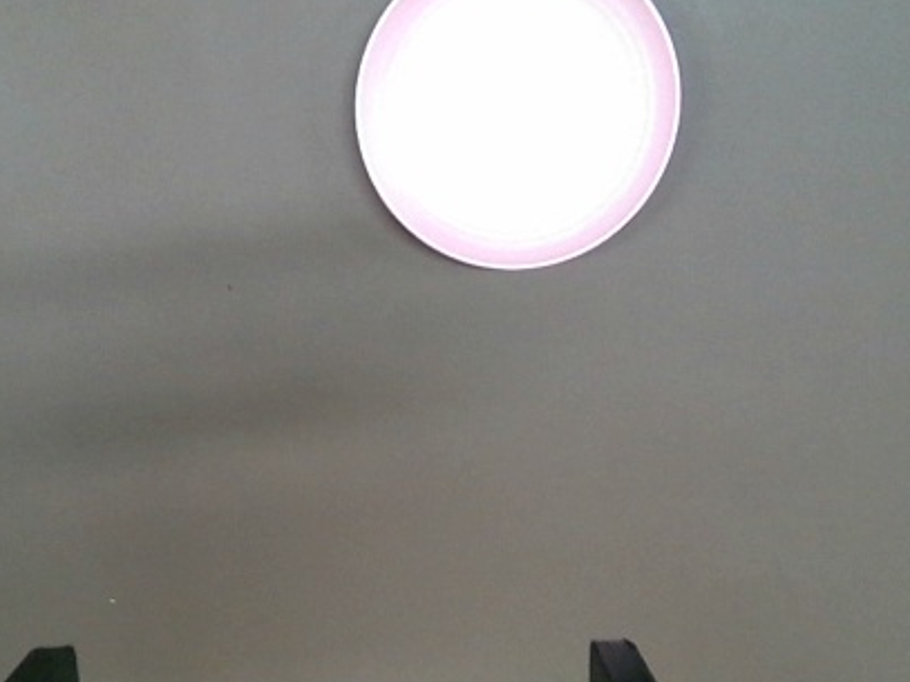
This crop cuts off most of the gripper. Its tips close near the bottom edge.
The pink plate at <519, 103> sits forty-three centimetres from the gripper's fingertips.
